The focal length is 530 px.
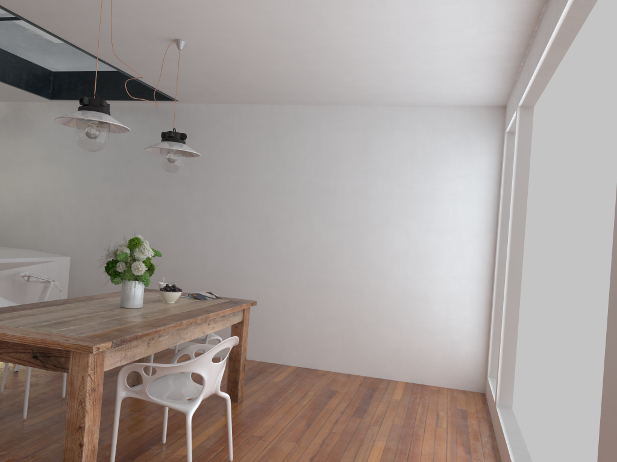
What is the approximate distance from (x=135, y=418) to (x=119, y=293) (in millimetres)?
890

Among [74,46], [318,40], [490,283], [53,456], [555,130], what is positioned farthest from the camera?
[555,130]

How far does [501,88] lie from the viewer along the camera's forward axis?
416 centimetres

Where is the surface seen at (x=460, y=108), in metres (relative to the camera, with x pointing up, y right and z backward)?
(1.09, 1.36, -4.76)

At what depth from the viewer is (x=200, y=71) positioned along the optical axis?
431 cm

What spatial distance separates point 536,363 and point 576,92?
2937 mm

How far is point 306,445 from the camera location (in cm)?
319

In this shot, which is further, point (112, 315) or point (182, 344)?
point (182, 344)

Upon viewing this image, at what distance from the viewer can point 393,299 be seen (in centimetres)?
487

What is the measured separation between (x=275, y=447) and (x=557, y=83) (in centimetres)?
490

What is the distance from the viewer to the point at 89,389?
2227 millimetres

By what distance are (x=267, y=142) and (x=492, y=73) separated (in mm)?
2240

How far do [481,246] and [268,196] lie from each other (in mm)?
2034

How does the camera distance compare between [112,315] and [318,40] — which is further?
[318,40]

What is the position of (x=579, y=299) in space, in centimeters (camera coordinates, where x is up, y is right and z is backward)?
(-72, 287, -565)

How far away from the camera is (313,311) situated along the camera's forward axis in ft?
16.6

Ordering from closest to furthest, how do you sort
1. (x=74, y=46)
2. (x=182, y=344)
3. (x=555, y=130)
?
(x=74, y=46) < (x=182, y=344) < (x=555, y=130)

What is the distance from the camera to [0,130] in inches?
238

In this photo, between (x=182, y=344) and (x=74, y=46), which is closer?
(x=74, y=46)

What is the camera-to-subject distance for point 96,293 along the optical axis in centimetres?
567

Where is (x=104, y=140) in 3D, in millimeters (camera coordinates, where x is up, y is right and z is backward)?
(474, -1065, -2791)

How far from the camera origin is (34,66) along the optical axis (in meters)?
5.48

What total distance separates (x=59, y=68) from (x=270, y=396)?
13.3 feet
